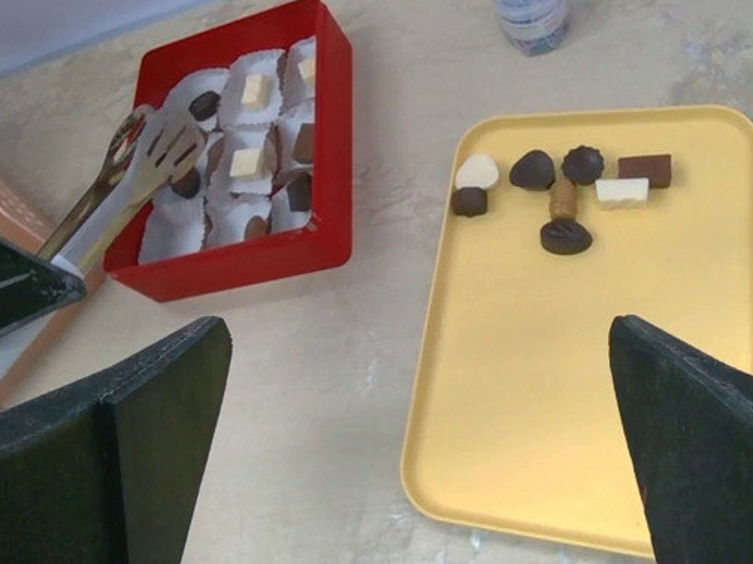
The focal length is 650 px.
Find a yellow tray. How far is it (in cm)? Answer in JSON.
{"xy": [516, 449], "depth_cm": 42.3}
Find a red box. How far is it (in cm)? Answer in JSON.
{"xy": [304, 251], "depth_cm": 50.1}
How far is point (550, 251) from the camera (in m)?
0.466
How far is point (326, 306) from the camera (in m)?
0.519
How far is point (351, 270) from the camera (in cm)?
52.4
